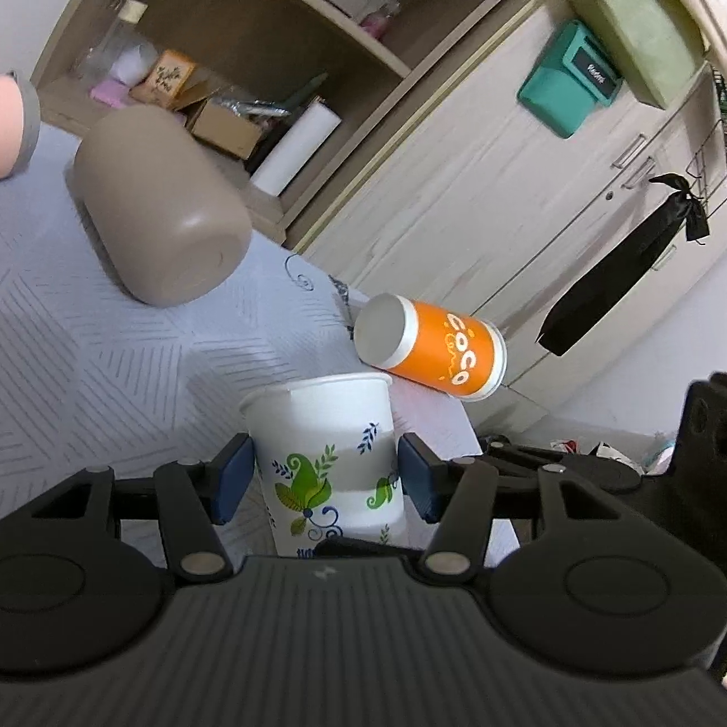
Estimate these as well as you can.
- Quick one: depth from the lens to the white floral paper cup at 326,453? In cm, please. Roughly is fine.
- The depth is 13 centimeters.
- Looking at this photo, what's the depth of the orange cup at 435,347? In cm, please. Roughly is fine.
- The camera is 31 centimeters from the orange cup at 435,347.
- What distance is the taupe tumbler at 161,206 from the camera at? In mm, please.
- It's about 167 millimeters away.
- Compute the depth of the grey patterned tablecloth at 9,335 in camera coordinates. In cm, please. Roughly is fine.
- Close to 13 centimeters.
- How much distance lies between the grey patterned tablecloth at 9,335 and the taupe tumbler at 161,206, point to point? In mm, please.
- Looks like 87 millimeters.
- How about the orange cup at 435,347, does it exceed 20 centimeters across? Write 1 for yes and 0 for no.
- 0
